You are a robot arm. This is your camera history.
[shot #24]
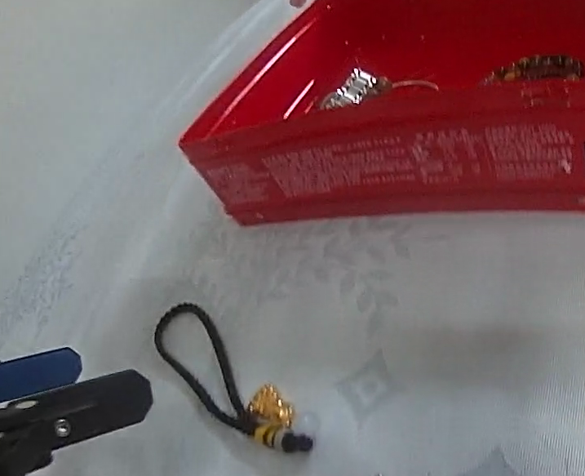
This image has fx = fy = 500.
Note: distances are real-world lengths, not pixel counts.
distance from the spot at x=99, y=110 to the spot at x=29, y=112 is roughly 20.5 cm
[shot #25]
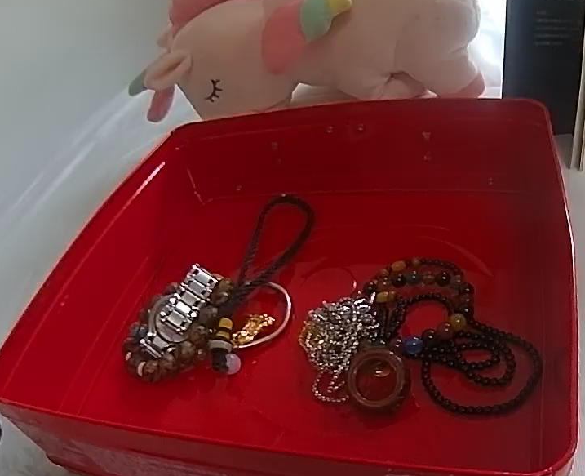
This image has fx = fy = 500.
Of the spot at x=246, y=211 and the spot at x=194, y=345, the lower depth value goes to the spot at x=194, y=345.
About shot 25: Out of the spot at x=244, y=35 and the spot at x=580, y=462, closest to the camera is the spot at x=580, y=462.
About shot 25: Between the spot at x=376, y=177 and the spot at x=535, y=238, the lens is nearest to the spot at x=535, y=238.
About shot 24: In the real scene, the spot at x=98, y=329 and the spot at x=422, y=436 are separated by 26.1 cm, point to point.
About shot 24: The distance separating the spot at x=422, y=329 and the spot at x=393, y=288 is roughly 2.9 cm.
